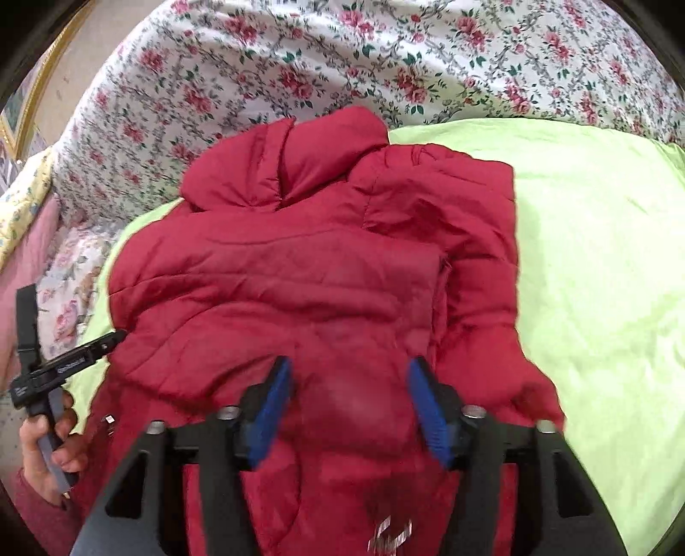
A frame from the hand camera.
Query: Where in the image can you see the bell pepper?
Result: bell pepper not found
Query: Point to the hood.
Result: <291, 167>
